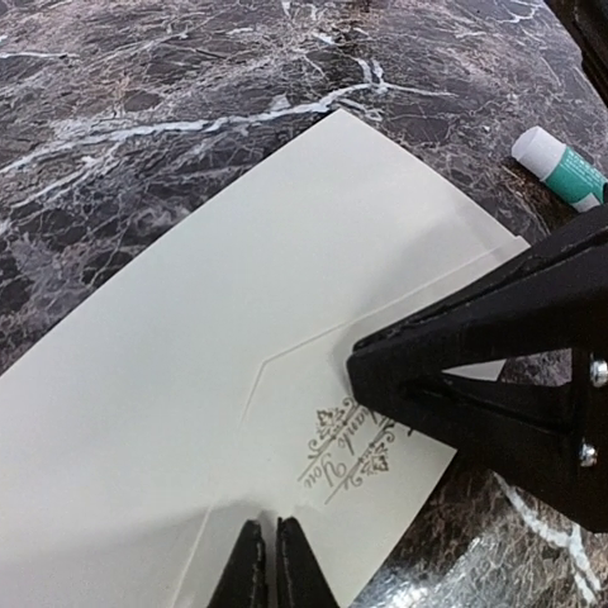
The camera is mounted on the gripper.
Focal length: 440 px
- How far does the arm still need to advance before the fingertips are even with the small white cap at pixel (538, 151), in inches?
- Something like 4.7 inches.
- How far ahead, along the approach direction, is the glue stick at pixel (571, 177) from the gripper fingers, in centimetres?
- The glue stick at pixel (571, 177) is 10.8 centimetres ahead.
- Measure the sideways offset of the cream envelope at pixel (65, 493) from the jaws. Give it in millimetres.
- Approximately 52 millimetres to the left.
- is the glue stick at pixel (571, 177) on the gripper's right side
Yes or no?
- yes
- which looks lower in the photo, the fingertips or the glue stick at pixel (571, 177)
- The fingertips are lower in the photo.
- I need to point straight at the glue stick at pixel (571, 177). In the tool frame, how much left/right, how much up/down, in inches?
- Aligning the claw with the glue stick at pixel (571, 177) in gripper coordinates takes 5.5 inches to the right and 3.0 inches up.
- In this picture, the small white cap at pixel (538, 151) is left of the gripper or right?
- Right, judging by the image.
